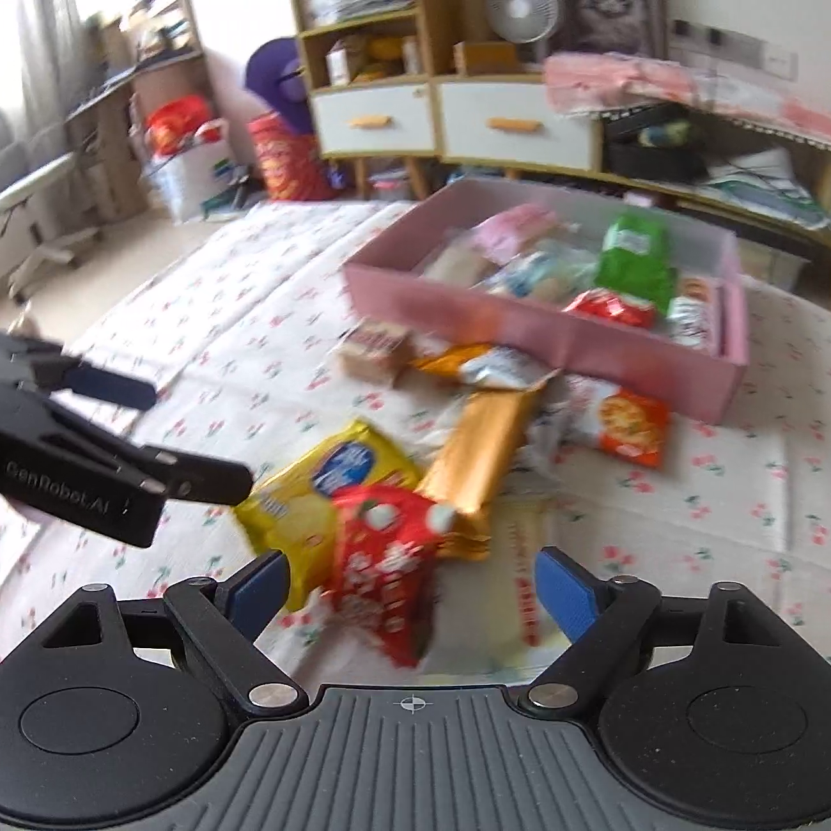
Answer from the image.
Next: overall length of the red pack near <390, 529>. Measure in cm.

I make the red pack near <390, 529> about 5.6 cm.

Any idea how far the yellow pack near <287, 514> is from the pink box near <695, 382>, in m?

They're about 0.215 m apart.

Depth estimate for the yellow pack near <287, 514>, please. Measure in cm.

Looks like 19.7 cm.

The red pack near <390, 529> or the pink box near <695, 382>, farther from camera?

It's the pink box.

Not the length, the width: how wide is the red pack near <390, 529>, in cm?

Something like 3.6 cm.

